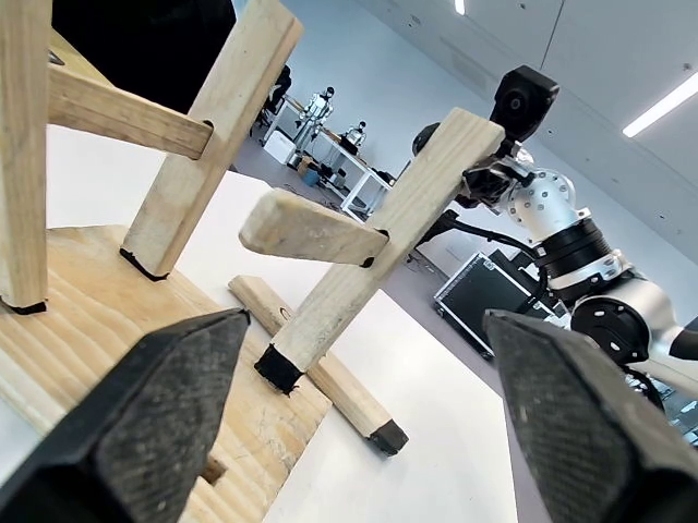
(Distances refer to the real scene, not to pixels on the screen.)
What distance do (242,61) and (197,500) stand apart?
23.6 cm

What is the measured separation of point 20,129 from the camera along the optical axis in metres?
0.111

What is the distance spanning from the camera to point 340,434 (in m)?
0.296

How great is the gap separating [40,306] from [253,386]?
0.128 meters

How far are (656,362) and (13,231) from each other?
44.5 centimetres

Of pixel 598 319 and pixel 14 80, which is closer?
pixel 14 80

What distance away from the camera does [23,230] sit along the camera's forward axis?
0.134 metres

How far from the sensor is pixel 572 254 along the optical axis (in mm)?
320

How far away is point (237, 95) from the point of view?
197 millimetres

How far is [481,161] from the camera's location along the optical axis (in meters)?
0.225

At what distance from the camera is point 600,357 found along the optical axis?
6.3cm

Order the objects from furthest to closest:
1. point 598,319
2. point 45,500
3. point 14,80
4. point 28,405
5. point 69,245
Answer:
point 598,319, point 69,245, point 28,405, point 14,80, point 45,500

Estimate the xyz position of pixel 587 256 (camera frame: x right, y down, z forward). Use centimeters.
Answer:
(21.9, -2.8, 31.7)

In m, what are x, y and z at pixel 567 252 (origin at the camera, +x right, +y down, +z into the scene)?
(0.203, -0.032, 0.321)

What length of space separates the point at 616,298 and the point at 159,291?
383 mm

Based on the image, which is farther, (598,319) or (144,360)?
(598,319)

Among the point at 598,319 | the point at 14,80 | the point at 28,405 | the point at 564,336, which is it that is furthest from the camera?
the point at 598,319

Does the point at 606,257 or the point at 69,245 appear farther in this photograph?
the point at 606,257

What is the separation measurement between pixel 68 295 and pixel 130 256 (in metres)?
0.063

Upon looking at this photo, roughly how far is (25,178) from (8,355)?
8.5cm

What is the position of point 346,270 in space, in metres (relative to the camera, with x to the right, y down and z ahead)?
(-0.009, -0.011, 0.244)

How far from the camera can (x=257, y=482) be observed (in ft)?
0.595

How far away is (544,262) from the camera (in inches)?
13.17
